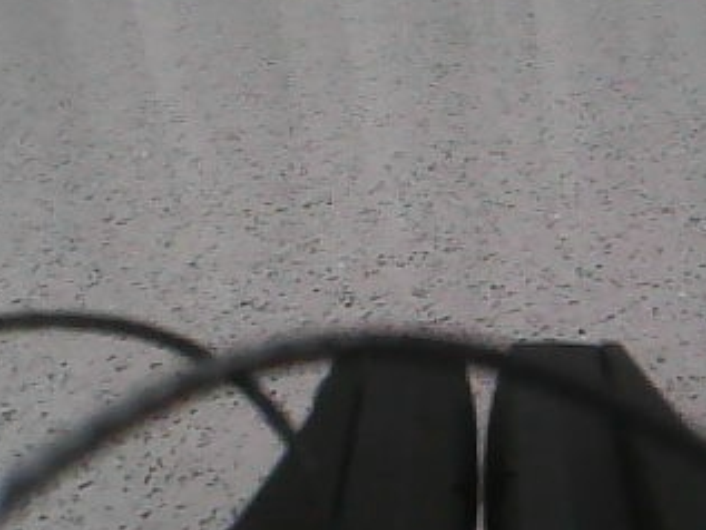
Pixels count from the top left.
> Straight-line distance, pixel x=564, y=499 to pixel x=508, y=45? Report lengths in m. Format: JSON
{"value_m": 0.395}
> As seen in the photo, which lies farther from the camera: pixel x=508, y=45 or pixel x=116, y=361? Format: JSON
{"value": "pixel x=508, y=45"}
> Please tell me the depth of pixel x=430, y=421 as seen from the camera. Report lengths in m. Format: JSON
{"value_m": 0.097}
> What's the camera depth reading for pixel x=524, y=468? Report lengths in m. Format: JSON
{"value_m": 0.093}
